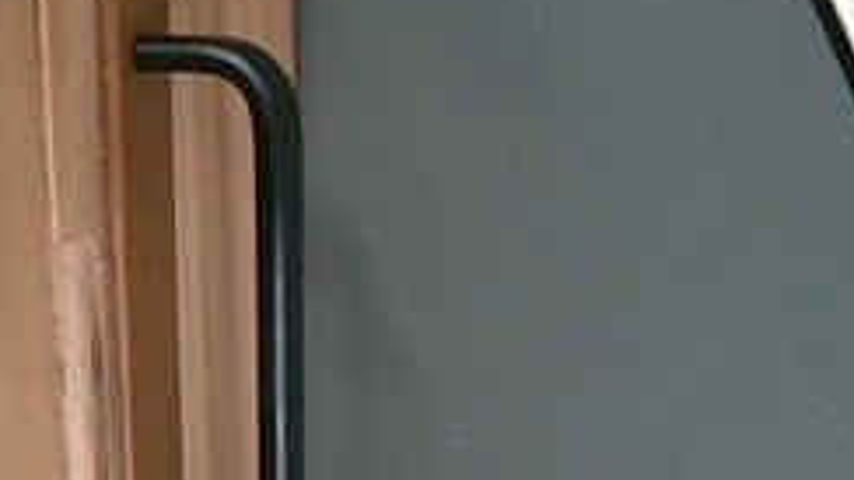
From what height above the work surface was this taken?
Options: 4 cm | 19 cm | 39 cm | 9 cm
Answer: 39 cm
